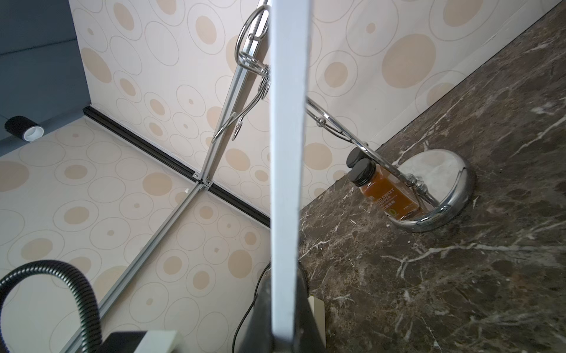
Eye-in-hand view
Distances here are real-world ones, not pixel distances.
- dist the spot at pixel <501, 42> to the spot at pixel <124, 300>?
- ~108cm
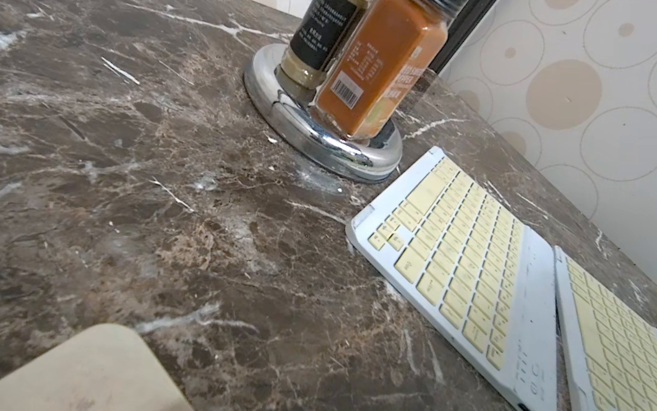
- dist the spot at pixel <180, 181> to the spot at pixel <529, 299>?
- ~27cm
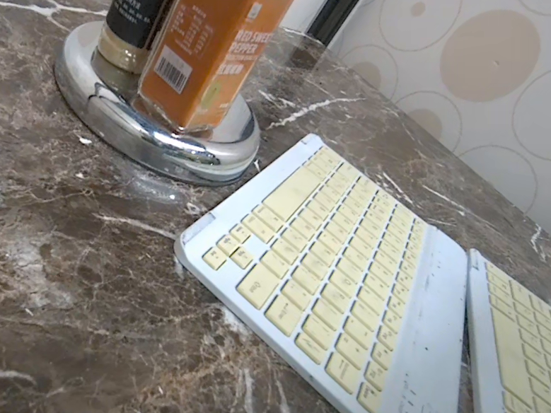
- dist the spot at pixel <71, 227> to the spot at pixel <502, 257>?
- ~41cm
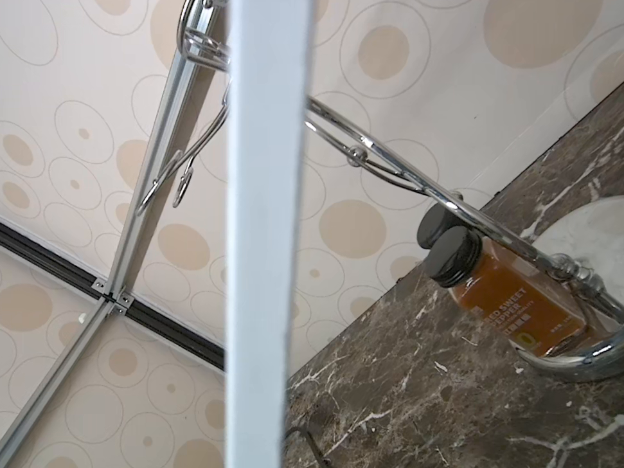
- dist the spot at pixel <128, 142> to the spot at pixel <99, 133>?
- ~5cm
